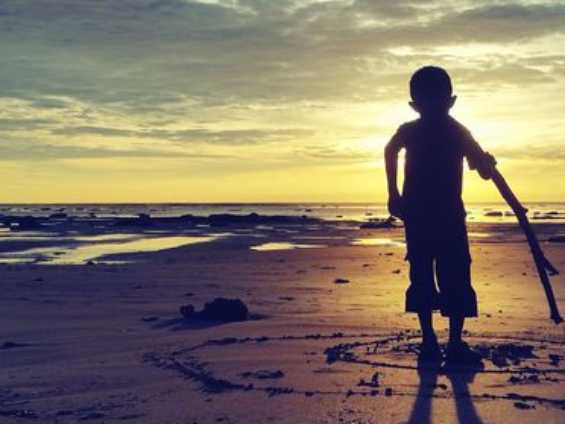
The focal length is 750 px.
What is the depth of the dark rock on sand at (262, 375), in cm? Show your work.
Opposite edges: (239, 375), (285, 373)
True span ~ 36.9 cm
Apparent span = sqrt((285 - 239)**2 + (375 - 373)**2) = 46 px
Depth = focal length * true span / apparent span = 750 * 36.9 / 46 = 601.6 cm
